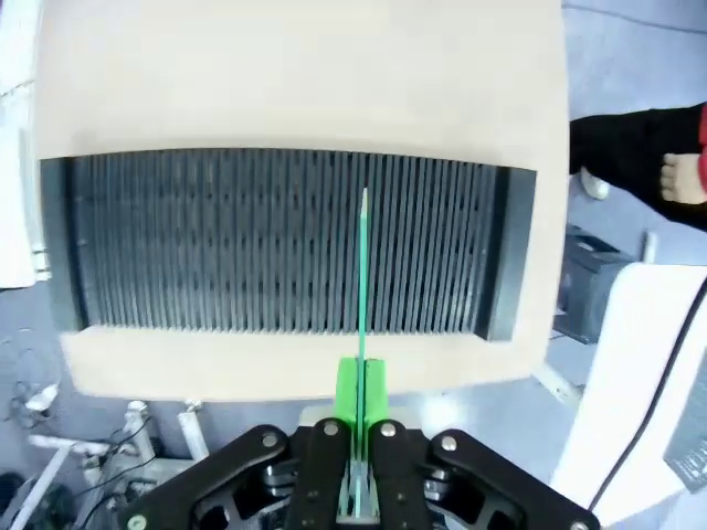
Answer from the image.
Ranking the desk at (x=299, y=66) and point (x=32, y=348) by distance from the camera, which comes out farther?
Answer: point (x=32, y=348)
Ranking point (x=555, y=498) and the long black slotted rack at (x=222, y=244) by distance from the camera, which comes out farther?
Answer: the long black slotted rack at (x=222, y=244)
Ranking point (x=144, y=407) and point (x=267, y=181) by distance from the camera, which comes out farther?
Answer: point (x=144, y=407)
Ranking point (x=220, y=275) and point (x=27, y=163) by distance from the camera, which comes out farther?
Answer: point (x=27, y=163)
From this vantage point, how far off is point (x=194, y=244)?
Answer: 35.3 centimeters
